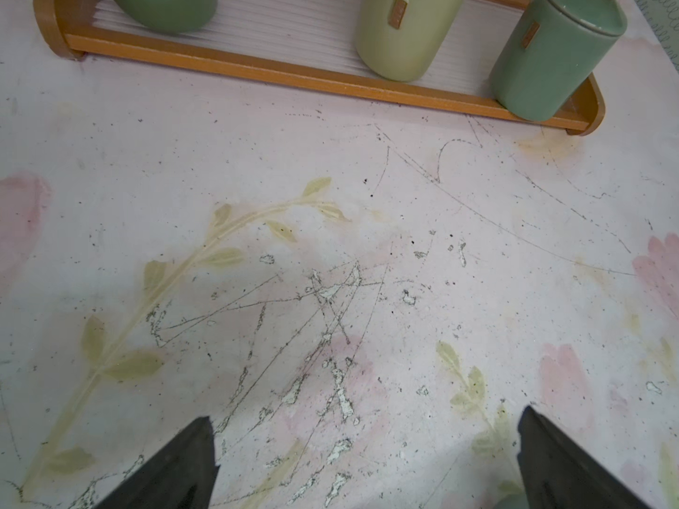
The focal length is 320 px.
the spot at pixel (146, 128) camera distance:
24.9cm.
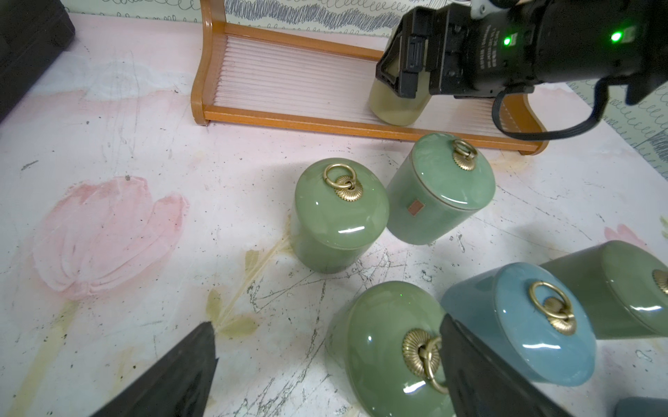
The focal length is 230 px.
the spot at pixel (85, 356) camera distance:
16.5cm.
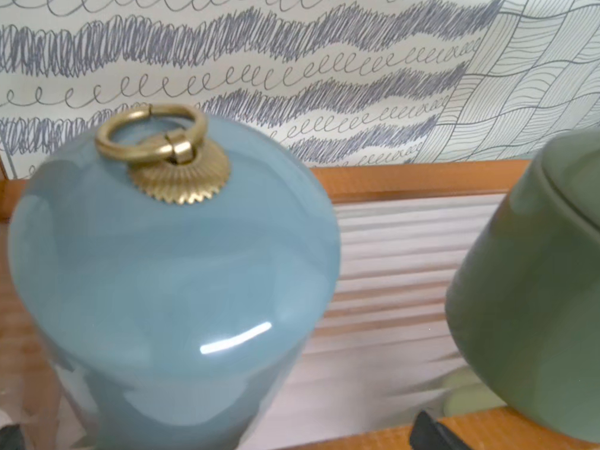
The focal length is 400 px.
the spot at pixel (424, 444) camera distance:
9.9cm.
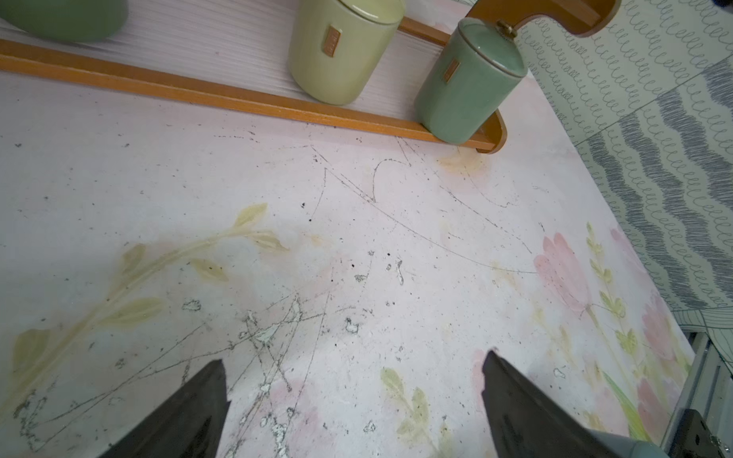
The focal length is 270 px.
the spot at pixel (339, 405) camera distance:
18.8cm.
